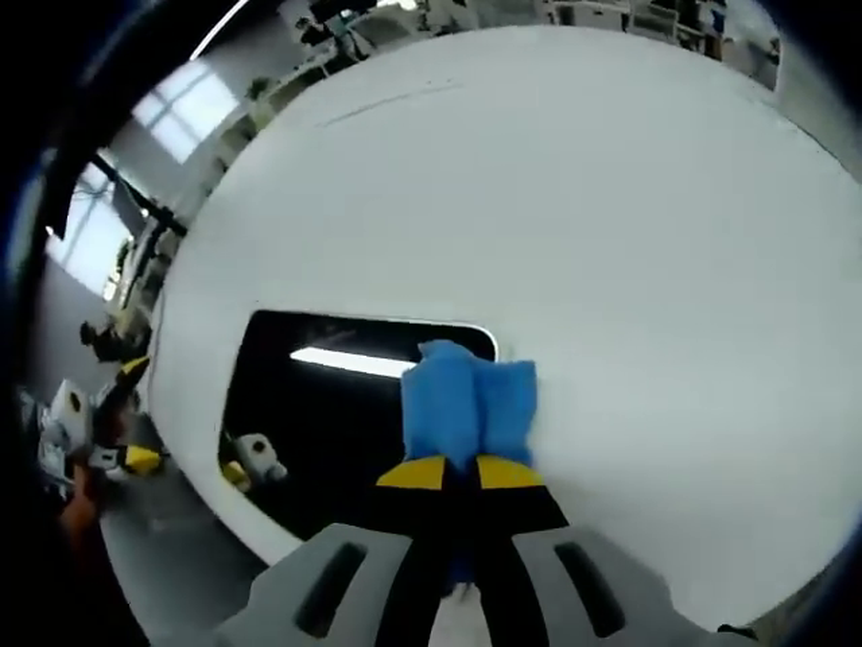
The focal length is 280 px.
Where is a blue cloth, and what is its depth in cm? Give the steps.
Position in the image: (468, 405)
Edge pixels: (402, 400), (533, 414)
Size in pixels = √((533 − 402)² + (414 − 400)²) = 132 px
Actual size ≈ 5.7 cm
Depth = focal length × actual size / size in pixels = 280 × 5.7 / 132 = 12.1 cm
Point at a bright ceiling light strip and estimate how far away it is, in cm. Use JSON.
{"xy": [369, 364], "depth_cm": 16.4}
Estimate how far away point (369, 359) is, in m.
0.165
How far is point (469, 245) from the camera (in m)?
0.183
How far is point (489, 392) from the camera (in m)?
0.114
